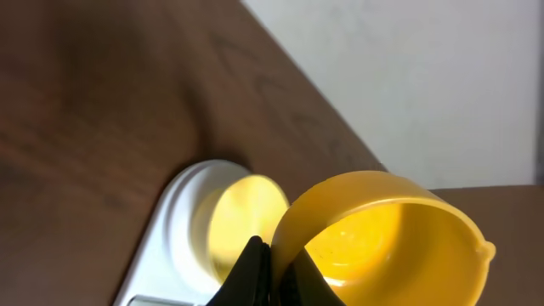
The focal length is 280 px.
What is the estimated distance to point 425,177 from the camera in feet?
2.884

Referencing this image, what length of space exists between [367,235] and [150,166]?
0.246m

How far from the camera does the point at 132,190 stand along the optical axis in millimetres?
270

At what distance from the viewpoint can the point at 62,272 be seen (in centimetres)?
22.1

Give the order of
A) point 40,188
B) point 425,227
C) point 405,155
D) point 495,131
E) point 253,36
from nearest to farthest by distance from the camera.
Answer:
point 425,227 < point 40,188 < point 253,36 < point 495,131 < point 405,155

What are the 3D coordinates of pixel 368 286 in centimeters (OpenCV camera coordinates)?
(3.9, 5.6, 11.4)

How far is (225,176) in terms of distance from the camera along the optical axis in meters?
0.316

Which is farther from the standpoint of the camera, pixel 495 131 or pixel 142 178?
pixel 495 131

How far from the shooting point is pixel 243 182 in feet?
0.917

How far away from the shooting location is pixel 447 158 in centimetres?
74.8

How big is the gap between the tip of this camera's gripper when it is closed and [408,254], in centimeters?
5.3

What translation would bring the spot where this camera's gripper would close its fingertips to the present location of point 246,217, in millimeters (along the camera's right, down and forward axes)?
(-31, 37, 209)

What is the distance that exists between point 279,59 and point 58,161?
1.201 feet

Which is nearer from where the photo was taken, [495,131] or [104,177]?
[104,177]

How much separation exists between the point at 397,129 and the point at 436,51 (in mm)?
254

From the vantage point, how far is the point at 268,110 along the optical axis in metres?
0.449

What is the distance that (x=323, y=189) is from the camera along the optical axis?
89 mm

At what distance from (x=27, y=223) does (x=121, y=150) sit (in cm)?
9.1

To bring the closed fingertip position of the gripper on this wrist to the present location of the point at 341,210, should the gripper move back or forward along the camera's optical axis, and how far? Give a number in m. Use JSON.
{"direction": "back", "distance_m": 0.021}

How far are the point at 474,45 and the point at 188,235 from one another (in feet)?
1.620

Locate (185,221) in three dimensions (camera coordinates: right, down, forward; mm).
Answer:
(-87, 67, 271)

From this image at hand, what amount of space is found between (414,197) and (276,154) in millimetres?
383

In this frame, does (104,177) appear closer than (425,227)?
No

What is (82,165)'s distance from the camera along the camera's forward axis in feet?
0.784

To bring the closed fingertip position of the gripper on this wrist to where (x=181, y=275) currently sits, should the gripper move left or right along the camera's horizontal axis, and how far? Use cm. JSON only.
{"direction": "left", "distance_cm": 9.1}

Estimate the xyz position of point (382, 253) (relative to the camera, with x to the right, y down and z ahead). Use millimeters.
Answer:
(42, 39, 107)

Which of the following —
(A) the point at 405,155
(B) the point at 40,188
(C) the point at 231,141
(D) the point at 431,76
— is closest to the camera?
(B) the point at 40,188
